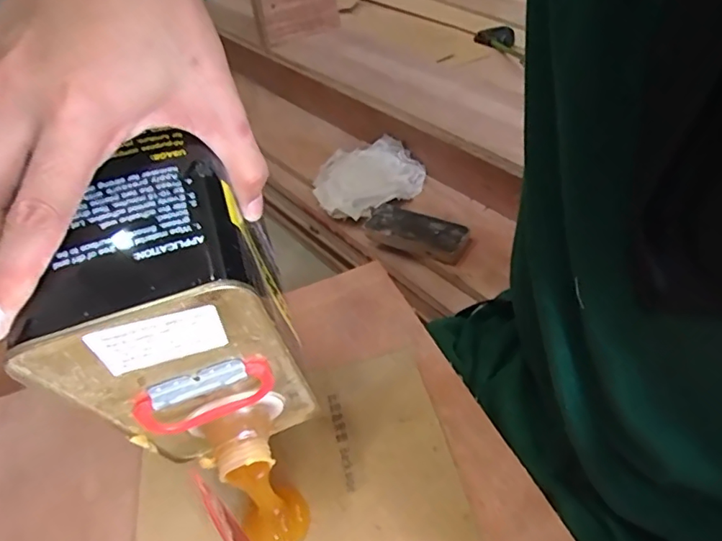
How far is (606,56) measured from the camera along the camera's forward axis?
0.779 feet

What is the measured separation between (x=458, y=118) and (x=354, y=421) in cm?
48.1

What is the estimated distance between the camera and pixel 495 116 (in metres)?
0.721

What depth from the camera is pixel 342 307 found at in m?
0.480

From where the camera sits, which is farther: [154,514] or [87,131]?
[154,514]

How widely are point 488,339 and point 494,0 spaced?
68.89 inches

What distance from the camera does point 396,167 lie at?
0.851 meters

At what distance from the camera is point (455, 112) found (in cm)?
72.6

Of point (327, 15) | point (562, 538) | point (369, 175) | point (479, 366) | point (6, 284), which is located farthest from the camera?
point (327, 15)

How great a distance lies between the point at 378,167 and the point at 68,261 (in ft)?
2.217

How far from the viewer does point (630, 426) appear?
11.45 inches

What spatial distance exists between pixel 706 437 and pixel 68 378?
11.76 inches

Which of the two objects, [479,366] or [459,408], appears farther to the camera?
[479,366]

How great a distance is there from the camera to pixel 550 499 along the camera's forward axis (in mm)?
333

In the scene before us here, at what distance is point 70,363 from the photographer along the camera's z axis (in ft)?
0.700

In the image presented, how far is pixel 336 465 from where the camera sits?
1.198 feet

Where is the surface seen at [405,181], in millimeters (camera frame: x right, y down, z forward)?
(76, -141, 834)

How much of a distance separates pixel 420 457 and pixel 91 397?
0.705ft

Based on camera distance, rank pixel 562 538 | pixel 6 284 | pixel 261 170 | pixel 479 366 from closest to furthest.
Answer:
pixel 6 284 → pixel 261 170 → pixel 562 538 → pixel 479 366

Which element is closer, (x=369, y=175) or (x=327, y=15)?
(x=369, y=175)

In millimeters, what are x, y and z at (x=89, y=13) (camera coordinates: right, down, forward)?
(-101, -97, 213)

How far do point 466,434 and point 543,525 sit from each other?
7.9 centimetres

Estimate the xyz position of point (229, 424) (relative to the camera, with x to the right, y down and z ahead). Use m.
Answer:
(-0.067, 0.081, 0.287)
